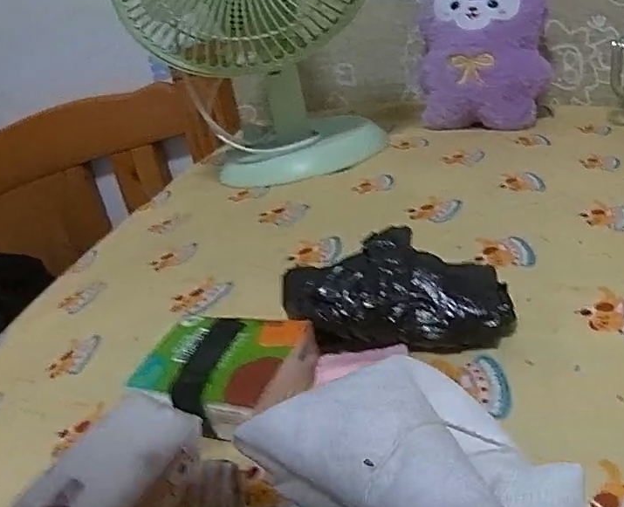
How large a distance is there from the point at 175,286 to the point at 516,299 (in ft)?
0.694

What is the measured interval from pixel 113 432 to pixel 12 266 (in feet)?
2.569

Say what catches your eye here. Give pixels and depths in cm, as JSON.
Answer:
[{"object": "white soft padded pack", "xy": [393, 470], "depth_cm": 9.7}]

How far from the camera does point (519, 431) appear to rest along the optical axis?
173mm

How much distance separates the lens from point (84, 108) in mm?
784

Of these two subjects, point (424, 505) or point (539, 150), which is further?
point (539, 150)

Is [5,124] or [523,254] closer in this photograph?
[523,254]

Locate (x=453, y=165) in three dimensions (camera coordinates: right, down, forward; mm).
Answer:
(114, -76, 437)

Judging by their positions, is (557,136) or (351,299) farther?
(557,136)

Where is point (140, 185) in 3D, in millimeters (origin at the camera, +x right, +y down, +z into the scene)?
(-270, -116, 820)

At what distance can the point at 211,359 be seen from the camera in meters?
0.217

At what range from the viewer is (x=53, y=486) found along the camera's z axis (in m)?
0.099

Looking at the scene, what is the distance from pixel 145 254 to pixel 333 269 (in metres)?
0.225

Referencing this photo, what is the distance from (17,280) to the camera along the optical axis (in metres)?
0.771

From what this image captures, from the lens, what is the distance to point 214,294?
321mm

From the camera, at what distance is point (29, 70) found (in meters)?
0.808

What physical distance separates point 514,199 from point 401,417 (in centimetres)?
28.3

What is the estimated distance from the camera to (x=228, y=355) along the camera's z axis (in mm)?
216
